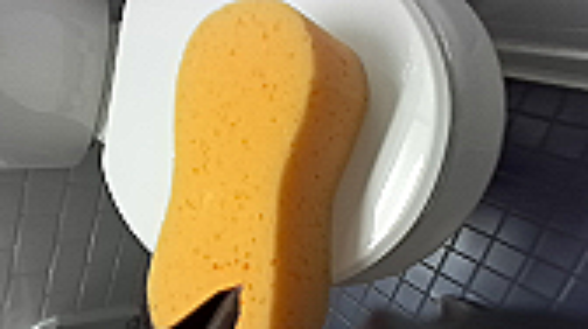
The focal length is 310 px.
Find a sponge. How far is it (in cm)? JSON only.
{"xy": [271, 89], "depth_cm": 16.1}
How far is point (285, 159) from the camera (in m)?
0.154
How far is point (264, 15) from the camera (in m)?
0.167
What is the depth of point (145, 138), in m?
0.427
